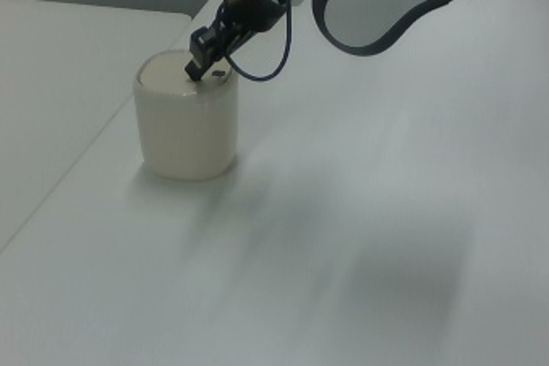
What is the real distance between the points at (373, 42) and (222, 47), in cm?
25.1
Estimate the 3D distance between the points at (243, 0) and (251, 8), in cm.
1.3
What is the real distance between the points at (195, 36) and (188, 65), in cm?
8.8
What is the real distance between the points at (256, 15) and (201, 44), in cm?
7.3
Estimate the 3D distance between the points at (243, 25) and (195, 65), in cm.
11.1
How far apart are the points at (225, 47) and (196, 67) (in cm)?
5.8
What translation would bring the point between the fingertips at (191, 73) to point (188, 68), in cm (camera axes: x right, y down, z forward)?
-0.4, -0.3, -1.8
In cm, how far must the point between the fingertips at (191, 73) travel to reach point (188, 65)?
2.1
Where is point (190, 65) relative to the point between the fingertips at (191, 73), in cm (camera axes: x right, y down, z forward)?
-0.2, -0.7, -2.1
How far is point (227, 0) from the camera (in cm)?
114.6
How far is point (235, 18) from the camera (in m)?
1.146
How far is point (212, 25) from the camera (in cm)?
116.4
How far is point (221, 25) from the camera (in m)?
1.162
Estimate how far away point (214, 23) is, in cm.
116.3
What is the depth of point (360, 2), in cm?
96.9
